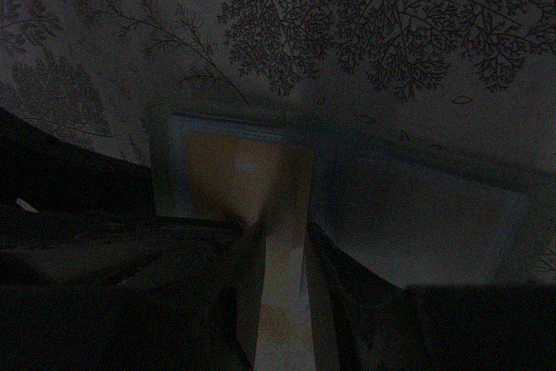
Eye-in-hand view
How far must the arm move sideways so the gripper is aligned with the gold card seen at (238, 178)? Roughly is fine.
Left: 0.02 metres
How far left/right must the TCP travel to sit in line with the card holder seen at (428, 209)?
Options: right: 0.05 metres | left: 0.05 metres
right: 0.05 metres
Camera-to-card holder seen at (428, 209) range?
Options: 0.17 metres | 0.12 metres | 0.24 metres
0.12 metres
